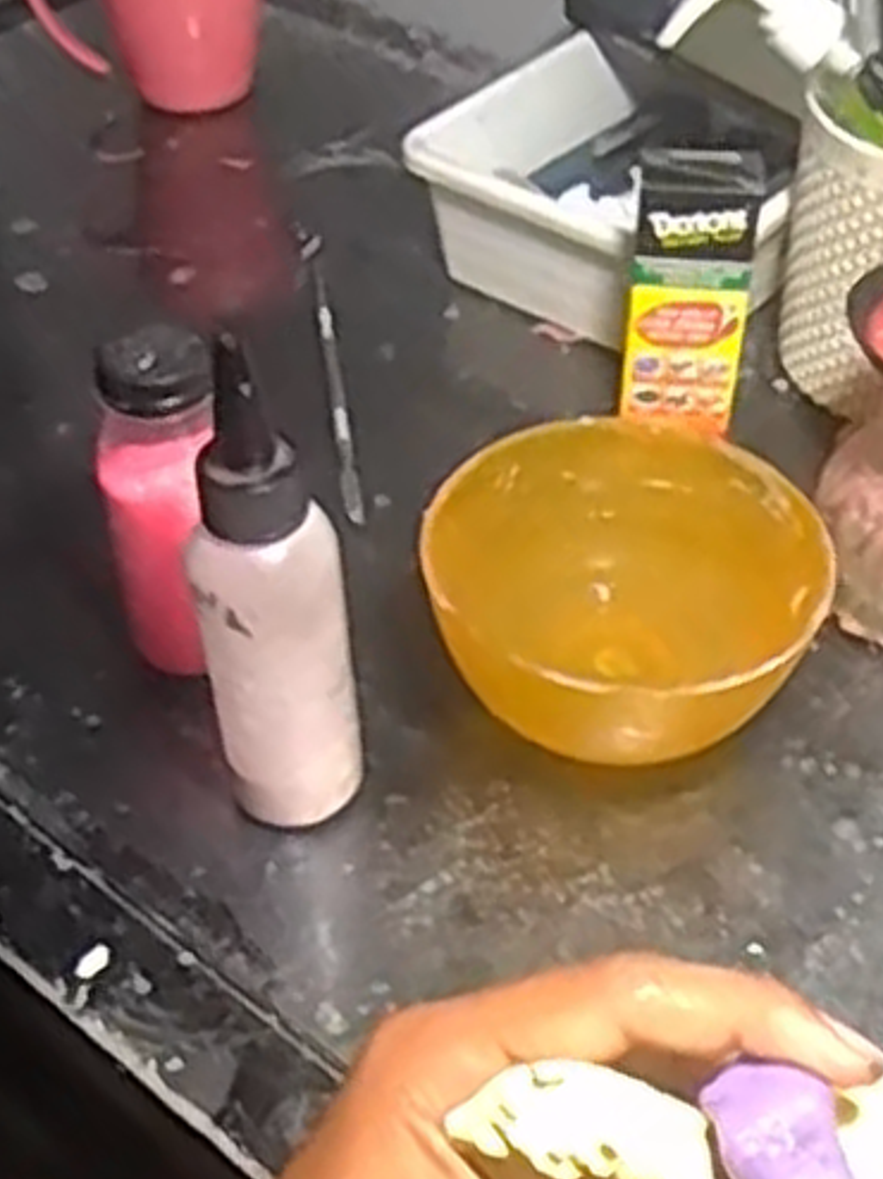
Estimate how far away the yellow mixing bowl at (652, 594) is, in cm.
45.7
